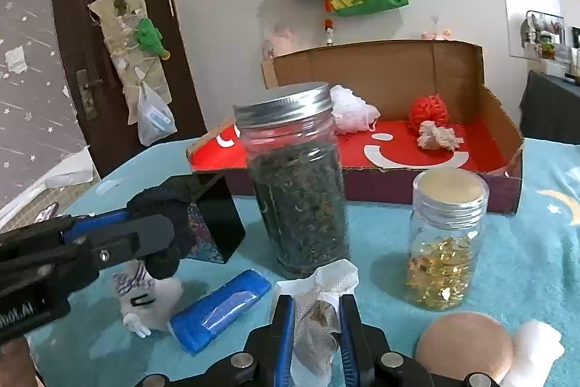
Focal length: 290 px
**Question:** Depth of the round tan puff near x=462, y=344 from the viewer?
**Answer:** 5.0 inches

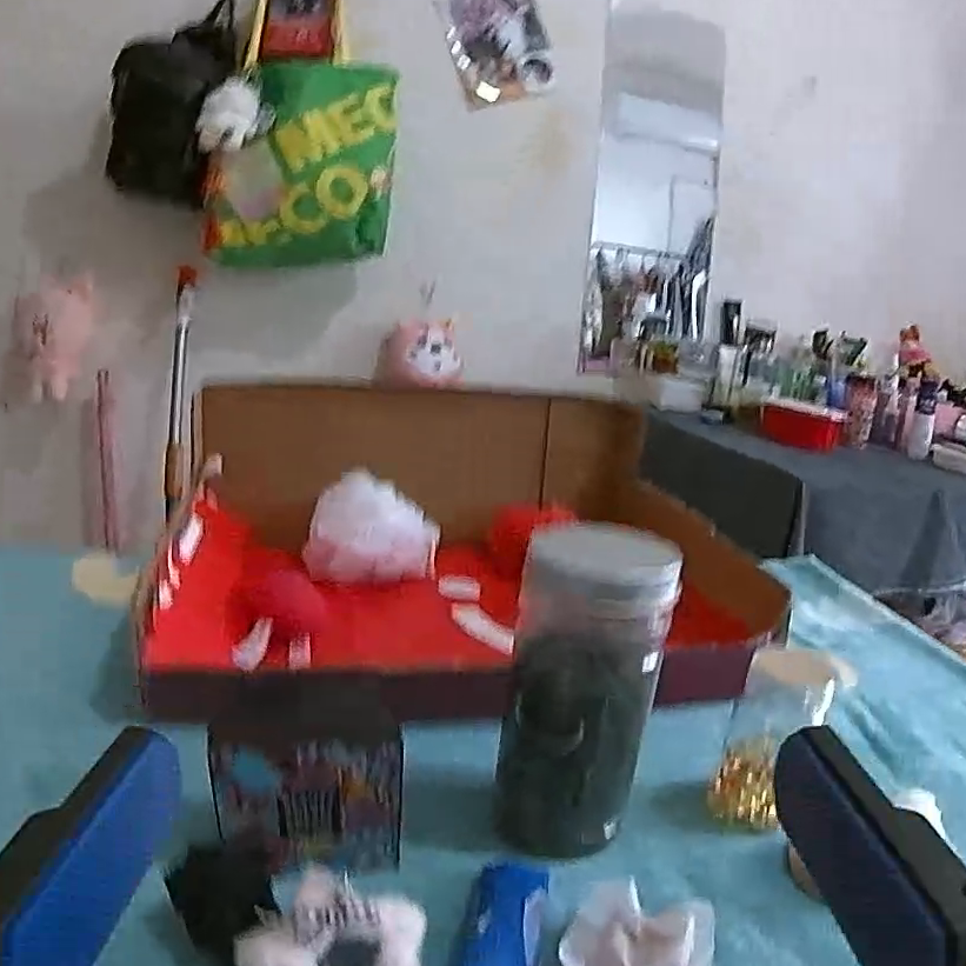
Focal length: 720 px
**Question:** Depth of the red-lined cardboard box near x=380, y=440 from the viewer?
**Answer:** 22.5 inches

